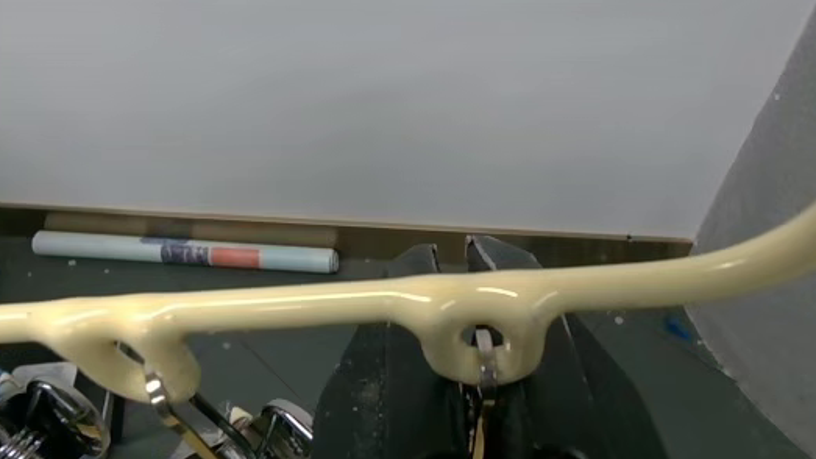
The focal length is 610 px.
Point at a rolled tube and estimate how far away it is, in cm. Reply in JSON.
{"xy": [184, 252], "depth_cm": 110.5}
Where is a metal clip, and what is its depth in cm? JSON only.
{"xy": [482, 364], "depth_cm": 6.6}
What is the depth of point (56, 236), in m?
1.146
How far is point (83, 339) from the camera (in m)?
0.067
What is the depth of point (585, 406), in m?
0.062
